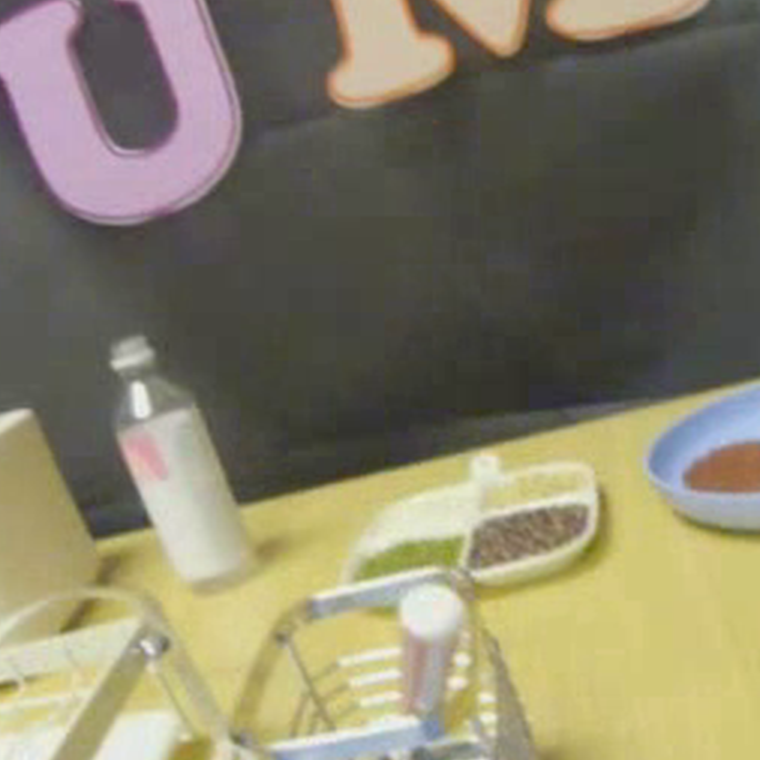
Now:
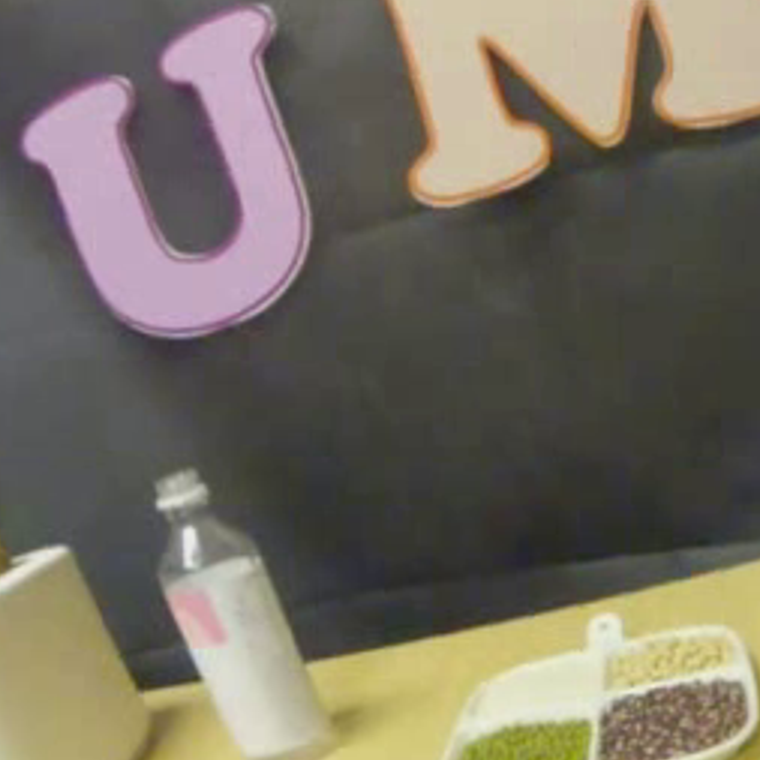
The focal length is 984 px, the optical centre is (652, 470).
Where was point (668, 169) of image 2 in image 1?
[559, 76]
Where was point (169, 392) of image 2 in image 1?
[111, 273]
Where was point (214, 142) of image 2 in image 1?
[154, 53]
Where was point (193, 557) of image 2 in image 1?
[143, 408]
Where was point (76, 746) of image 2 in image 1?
[42, 580]
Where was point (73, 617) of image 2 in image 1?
[37, 471]
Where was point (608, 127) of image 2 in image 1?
[505, 39]
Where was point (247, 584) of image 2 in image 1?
[187, 430]
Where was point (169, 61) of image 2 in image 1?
out of view
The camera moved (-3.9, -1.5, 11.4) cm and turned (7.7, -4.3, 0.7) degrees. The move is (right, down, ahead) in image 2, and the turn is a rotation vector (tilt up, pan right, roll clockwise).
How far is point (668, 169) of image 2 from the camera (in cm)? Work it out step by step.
Match in image 1: (559, 76)
Lens distortion: too large to triangulate
Estimated depth ≈ 78.8 cm
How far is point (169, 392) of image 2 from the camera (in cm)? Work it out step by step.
Match in image 1: (111, 273)
Lens distortion: too large to triangulate
Estimated depth ≈ 87.5 cm
